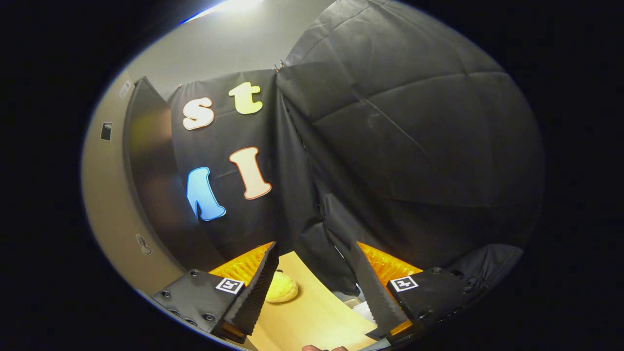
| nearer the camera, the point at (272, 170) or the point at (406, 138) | point at (406, 138) |
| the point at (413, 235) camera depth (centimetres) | 44.4 |
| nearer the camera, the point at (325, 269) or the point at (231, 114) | point at (231, 114) |
